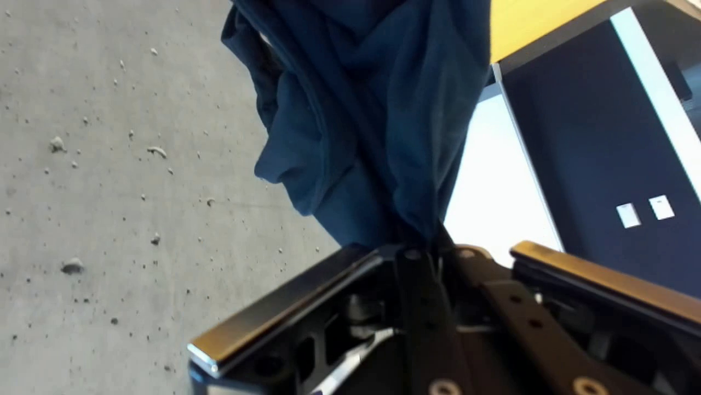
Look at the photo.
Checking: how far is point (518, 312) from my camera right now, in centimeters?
9.2cm
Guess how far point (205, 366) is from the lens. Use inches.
3.3in
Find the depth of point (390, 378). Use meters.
0.083m
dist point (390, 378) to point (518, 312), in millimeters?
34mm
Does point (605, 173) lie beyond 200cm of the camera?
Yes
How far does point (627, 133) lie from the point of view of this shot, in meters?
2.552m
